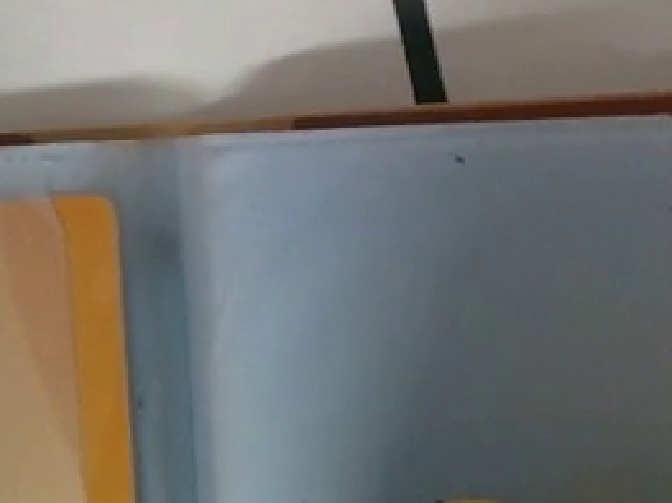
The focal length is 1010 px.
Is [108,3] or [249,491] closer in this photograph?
[249,491]

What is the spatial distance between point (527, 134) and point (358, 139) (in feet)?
0.06

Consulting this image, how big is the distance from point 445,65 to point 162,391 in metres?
0.05

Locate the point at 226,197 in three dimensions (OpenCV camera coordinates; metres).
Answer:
(-0.012, -0.006, 0.108)

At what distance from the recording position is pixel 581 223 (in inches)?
3.63

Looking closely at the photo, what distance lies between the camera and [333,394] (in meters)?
0.10

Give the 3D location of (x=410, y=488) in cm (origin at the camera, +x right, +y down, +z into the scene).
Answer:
(0.7, 2.4, 10.2)

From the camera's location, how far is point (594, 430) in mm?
94

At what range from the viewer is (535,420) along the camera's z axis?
0.315ft

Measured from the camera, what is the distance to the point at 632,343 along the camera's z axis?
0.09 meters

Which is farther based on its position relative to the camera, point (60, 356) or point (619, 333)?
point (60, 356)

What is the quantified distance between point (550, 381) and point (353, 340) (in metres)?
0.02

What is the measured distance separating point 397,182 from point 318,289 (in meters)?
0.01

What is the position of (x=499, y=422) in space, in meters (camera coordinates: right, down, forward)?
(0.016, 0.016, 0.097)

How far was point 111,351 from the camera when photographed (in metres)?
0.12

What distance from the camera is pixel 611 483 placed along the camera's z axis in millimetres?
94

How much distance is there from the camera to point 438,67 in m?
0.12

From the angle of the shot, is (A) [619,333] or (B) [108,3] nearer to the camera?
(A) [619,333]

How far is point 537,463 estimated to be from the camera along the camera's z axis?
0.10 metres

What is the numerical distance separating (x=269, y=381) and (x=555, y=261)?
3.4 cm

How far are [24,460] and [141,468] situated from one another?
17 mm
